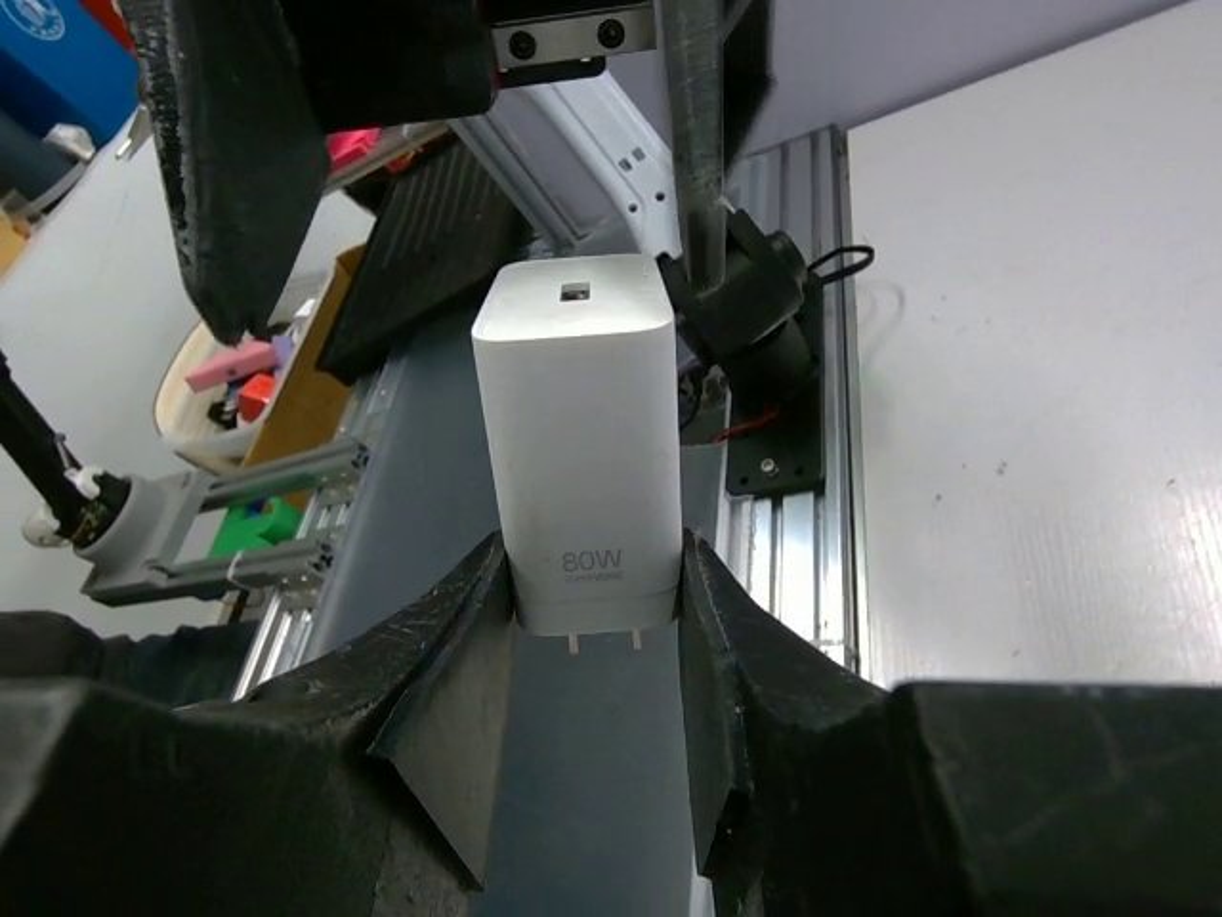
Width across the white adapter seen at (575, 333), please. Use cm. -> 3.0
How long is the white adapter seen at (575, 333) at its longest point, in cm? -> 6.9
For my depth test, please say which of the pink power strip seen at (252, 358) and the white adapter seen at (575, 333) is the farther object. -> pink power strip
